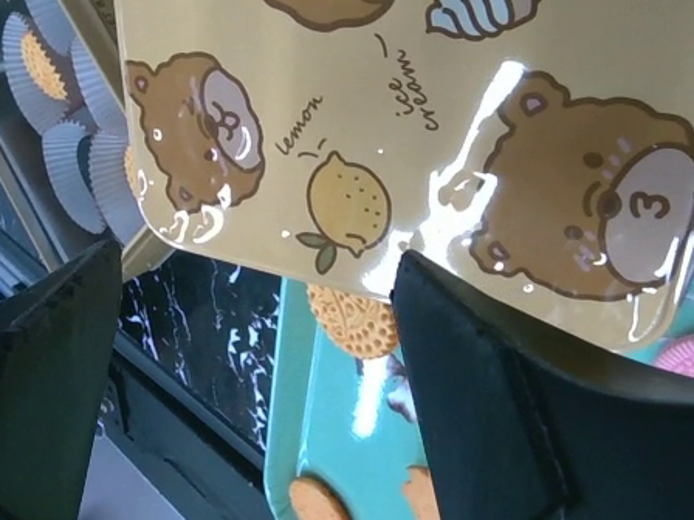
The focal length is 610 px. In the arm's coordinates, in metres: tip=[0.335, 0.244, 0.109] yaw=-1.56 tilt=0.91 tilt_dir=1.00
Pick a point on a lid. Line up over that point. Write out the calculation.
Lid: pixel (440, 41)
Where the gripper would land: (392, 188)
Gap right in the picture ≈ 0.008 m
Gap up in the picture ≈ 0.046 m
Picture right, in the arm's axes = (cos(yaw), sin(yaw)) = (cos(-1.56), sin(-1.56)) = (0.011, -1.000)
Picture up, in the arm's axes = (-sin(yaw), cos(yaw)) = (1.000, 0.011)
Move = gap right × picture right + gap up × picture up = 0.008 × (0.011, -1.000) + 0.046 × (1.000, 0.011) = (0.046, -0.007) m
New position = tip + move = (0.335, 0.244) + (0.046, -0.007) = (0.381, 0.237) m
Length of the move = √(0.046² + (-0.007)²) = 0.047 m
Lined up before moving (within 0.02 m)? 0.047 ≥ 0.02, so no
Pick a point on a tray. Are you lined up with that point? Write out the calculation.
Tray: pixel (336, 429)
Where the gripper would land: (392, 188)
Gap right in the picture ≈ -0.046 m
Gap up in the picture ≈ -0.165 m
Picture right, in the arm's axes = (cos(yaw), sin(yaw)) = (cos(-1.56), sin(-1.56)) = (0.011, -1.000)
Picture up, in the arm's axes = (-sin(yaw), cos(yaw)) = (1.000, 0.011)
Move = gap right × picture right + gap up × picture up = -0.046 × (0.011, -1.000) + (-0.165) × (1.000, 0.011) = (-0.166, 0.044) m
New position = tip + move = (0.335, 0.244) + (-0.166, 0.044) = (0.169, 0.288) m
Length of the move = √((-0.166)² + 0.044²) = 0.172 m
Lined up (within 0.02 m)? 0.172 ≥ 0.02, so no
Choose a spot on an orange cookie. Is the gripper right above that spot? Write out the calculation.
Orange cookie: pixel (319, 509)
Where the gripper would land: (392, 188)
Gap right in the picture ≈ -0.050 m
Gap up in the picture ≈ -0.225 m
Picture right, in the arm's axes = (cos(yaw), sin(yaw)) = (cos(-1.56), sin(-1.56)) = (0.011, -1.000)
Picture up, in the arm's axes = (-sin(yaw), cos(yaw)) = (1.000, 0.011)
Move = gap right × picture right + gap up × picture up = -0.050 × (0.011, -1.000) + (-0.225) × (1.000, 0.011) = (-0.226, 0.048) m
New position = tip + move = (0.335, 0.244) + (-0.226, 0.048) = (0.109, 0.292) m
Length of the move = √((-0.226)² + 0.048²) = 0.231 m
Lined up (within 0.02 m)? 0.231 ≥ 0.02, so no
